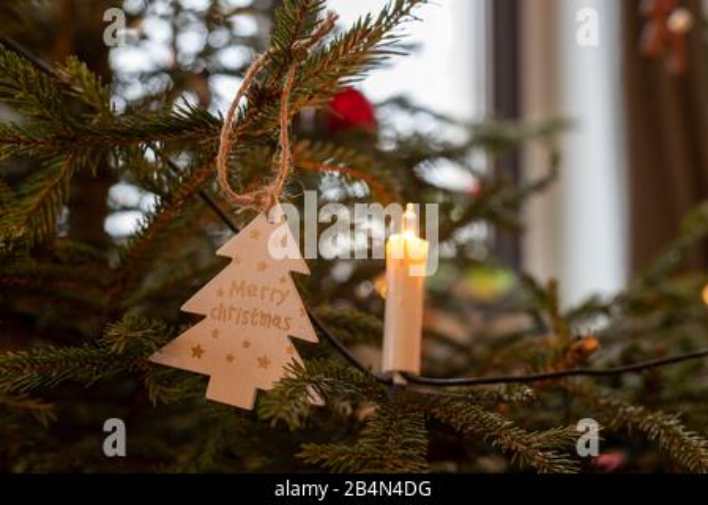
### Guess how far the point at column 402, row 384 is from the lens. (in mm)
about 649 mm

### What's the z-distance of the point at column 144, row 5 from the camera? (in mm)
about 842 mm

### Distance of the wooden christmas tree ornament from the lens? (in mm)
about 629 mm

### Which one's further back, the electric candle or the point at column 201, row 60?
the point at column 201, row 60

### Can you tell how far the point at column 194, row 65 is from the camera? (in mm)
about 882 mm

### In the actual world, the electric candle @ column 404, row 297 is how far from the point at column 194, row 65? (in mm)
about 315 mm

